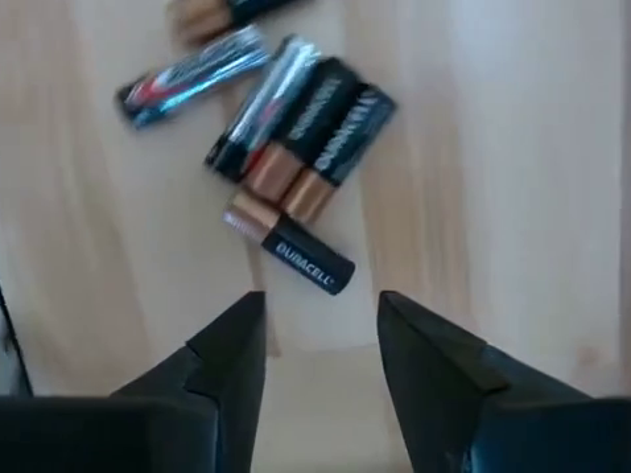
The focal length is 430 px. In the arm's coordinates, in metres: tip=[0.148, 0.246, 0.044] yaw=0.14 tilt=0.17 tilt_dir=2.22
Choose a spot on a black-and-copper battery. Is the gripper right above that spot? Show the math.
Black-and-copper battery: at (305, 263)
Spot straight below the gripper: (318, 270)
Gap right in the picture ≈ -0.005 m
Gap up in the picture ≈ 0.002 m
Picture right, in the arm's axes = (cos(yaw), sin(yaw)) = (cos(0.14), sin(0.14)) = (0.990, 0.140)
Picture up, in the arm's axes = (-sin(yaw), cos(yaw)) = (-0.140, 0.990)
Move = gap right × picture right + gap up × picture up = -0.005 × (0.990, 0.140) + 0.002 × (-0.140, 0.990) = (-0.005, 0.001) m
New position = tip + move = (0.148, 0.246) + (-0.005, 0.001) = (0.143, 0.247) m
Distance to move = √((-0.005)² + 0.001²) = 0.005 m
Lined up (within 0.02 m)? 0.005 < 0.02, so yes
